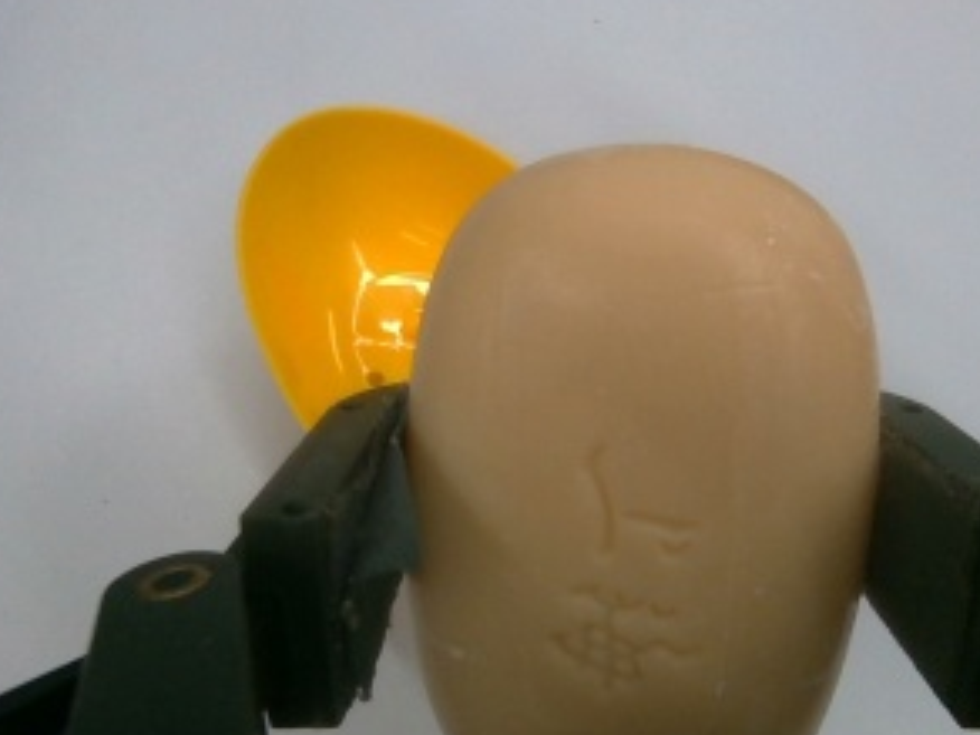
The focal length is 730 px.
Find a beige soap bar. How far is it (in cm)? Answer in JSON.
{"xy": [646, 387], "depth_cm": 7.3}
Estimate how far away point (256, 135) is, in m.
0.23
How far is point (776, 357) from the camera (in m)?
0.07
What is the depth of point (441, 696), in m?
0.09
